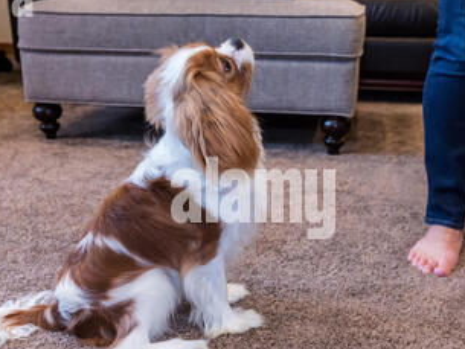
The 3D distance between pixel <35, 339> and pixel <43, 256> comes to 0.30 m.
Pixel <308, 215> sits 1.93 m from the camera.
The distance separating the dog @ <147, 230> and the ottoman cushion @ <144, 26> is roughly 0.98 m.
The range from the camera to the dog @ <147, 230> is 1.42 m.
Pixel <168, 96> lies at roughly 1.40 m from the camera.
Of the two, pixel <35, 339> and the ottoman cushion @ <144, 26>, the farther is the ottoman cushion @ <144, 26>.
